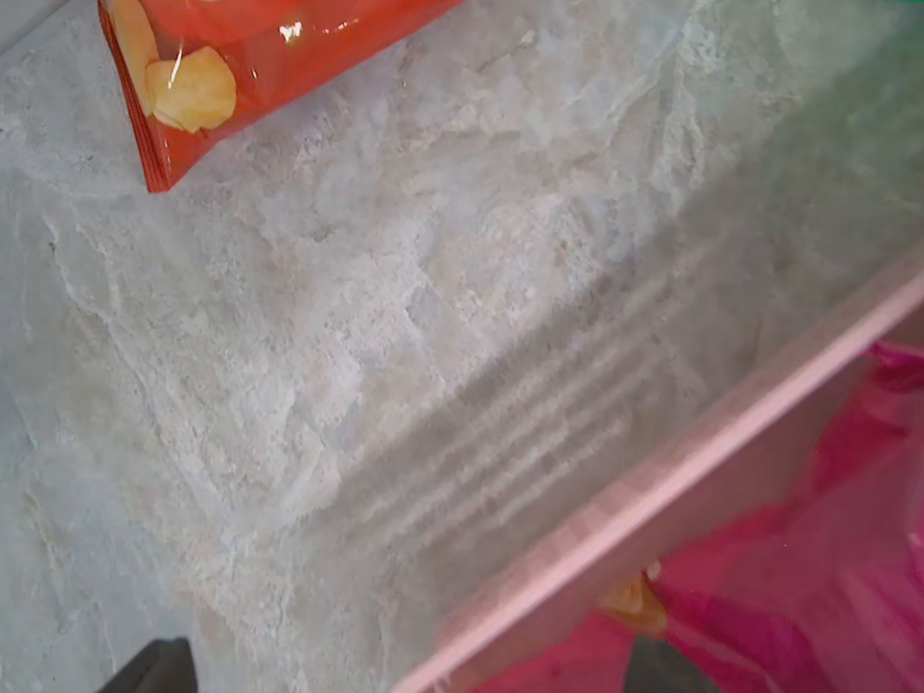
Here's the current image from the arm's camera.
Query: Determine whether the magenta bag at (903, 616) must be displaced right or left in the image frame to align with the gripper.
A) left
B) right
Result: A
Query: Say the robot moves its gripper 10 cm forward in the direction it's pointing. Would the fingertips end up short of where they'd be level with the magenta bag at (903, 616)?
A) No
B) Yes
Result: A
